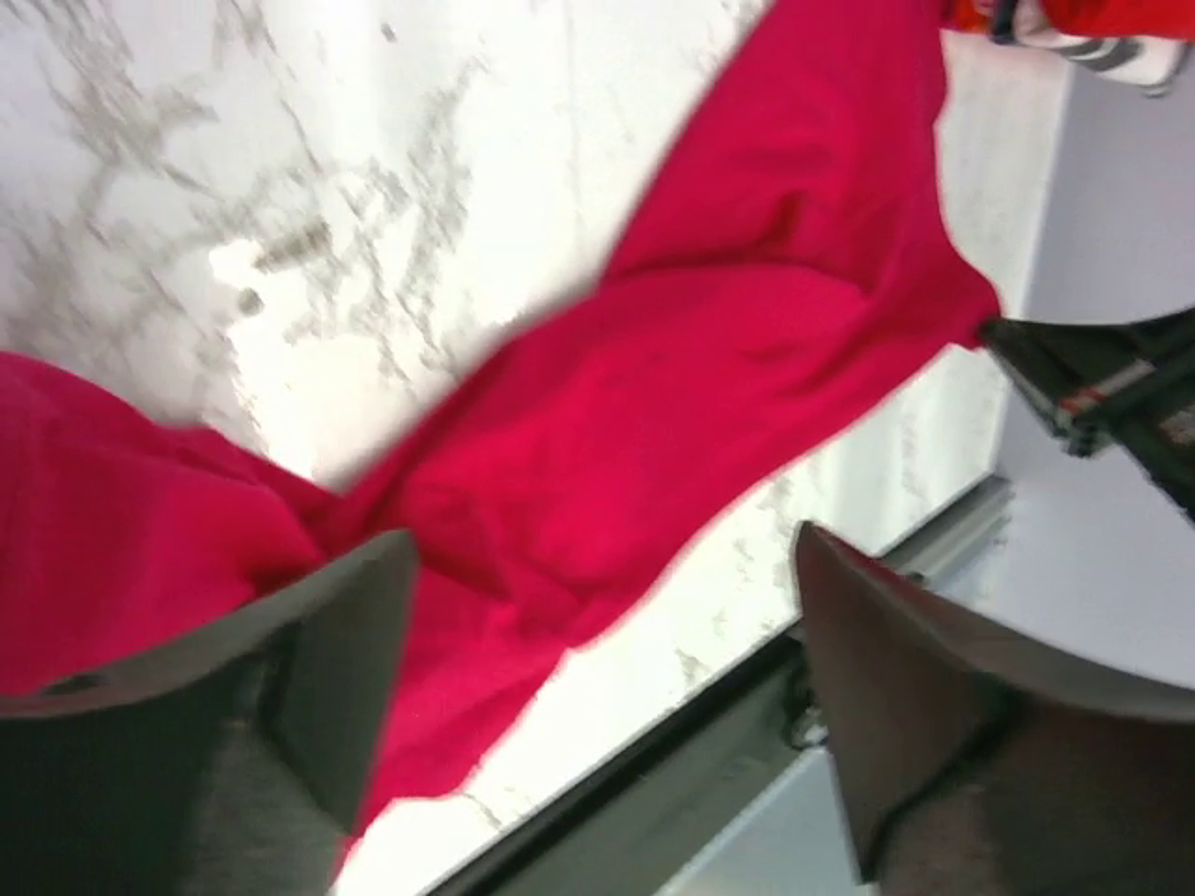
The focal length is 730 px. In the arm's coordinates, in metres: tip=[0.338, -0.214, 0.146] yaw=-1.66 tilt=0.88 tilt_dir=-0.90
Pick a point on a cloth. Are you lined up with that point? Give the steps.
Cloth: pixel (787, 279)
Going straight down, the gripper lands at: (337, 412)
Offset right in the picture: about 0.209 m
Offset up in the picture: about 0.034 m
Picture right, in the arm's axes = (cos(yaw), sin(yaw)) = (cos(-1.66), sin(-1.66)) = (-0.089, -0.996)
Picture up, in the arm's axes = (-sin(yaw), cos(yaw)) = (0.996, -0.089)
Move = offset right * picture right + offset up * picture up = 0.209 * (-0.089, -0.996) + 0.034 * (0.996, -0.089) = (0.015, -0.211) m
Goal = tip + move = (0.338, -0.214) + (0.015, -0.211) = (0.353, -0.425) m
Length of the move = sqrt(0.015^2 + (-0.211)^2) = 0.212 m
Lined up (within 0.02 m)? 0.212 >= 0.02, so no
